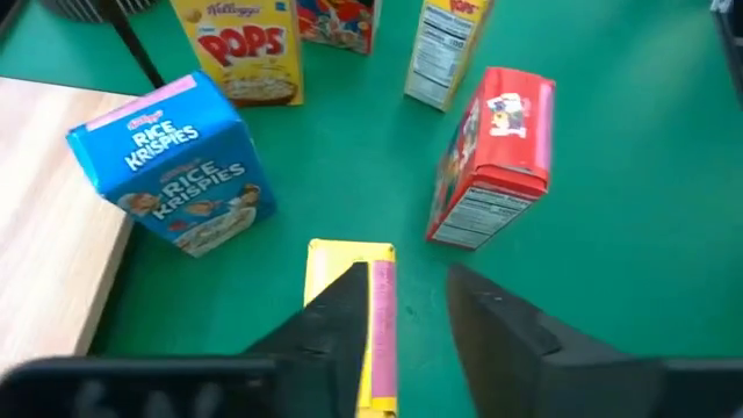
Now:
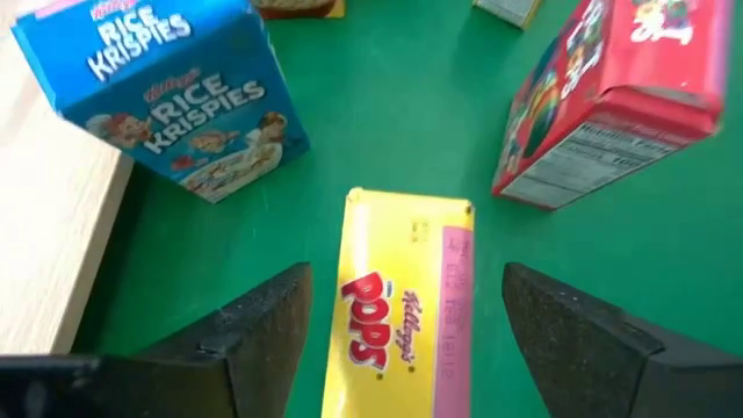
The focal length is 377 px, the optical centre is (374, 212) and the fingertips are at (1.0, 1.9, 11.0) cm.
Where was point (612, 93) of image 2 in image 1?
[482, 168]
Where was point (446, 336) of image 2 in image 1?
[378, 331]
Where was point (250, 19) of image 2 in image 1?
[239, 125]
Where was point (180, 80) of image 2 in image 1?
[186, 166]
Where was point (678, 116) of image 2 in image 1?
[524, 182]
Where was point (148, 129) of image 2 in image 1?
[157, 201]
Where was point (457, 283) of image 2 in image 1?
[385, 297]
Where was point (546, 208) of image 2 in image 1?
[469, 248]
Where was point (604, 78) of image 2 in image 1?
[476, 159]
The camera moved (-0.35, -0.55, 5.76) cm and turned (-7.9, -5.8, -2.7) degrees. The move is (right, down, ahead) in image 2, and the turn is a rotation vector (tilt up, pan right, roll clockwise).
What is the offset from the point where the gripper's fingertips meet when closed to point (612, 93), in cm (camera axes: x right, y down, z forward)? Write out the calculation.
Same point in image 1: (482, 168)
Lens distortion: small
Without the rotation = (482, 168) rotated by (7.9, 5.8, 2.7) degrees = (532, 118)
Shift in x = 532 - 612 = -80 px
Pixels from centre = 532 - 374 = 158 px
Depth = (focal length * move right - pixels from centre * move ahead) / shift = (377 * (-0.35) - 158 * 5.76) / (-80) = (-131.95 - 910.08) / (-80) = -1042.03 / (-80) = 13.0 cm
Right of the camera = (x - centre x) * depth / focal length = (612 - 374) * 13.0 / 377 = 8.2 cm
Down from the camera = (y - centre y) * depth / focal length = (93 - 212) * 13.0 / 377 = -4.1 cm
Offset = (right, down, depth) - fingertips = (8.2, -4.1, 13.0) - (1.0, 1.9, 11.0) = (7.2, -6.0, 2.0) cm
Between the fingers? no
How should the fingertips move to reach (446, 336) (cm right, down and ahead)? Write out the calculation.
Same point in image 1: (378, 331)
Lens distortion: small
Without the rotation = (378, 331) rotated by (7.9, 5.8, 2.7) degrees = (411, 277)
Shift in y = 277 - 336 = -59 px
Pixels from centre = 277 - 212 = 65 px
Depth = (focal length * move down - pixels from centre * move ahead) / shift = (377 * (-0.55) - 65 * 5.76) / (-59) = (-207.35 - 374.4) / (-59) = -581.75 / (-59) = 9.9 cm
Right of the camera = (x - centre x) * depth / focal length = (446 - 374) * 9.9 / 377 = 1.9 cm
Down from the camera = (y - centre y) * depth / focal length = (336 - 212) * 9.9 / 377 = 3.3 cm
Offset = (right, down, depth) - fingertips = (1.9, 3.3, 9.9) - (1.0, 1.9, 11.0) = (0.9, 1.4, -1.1) cm
Between the fingers? yes
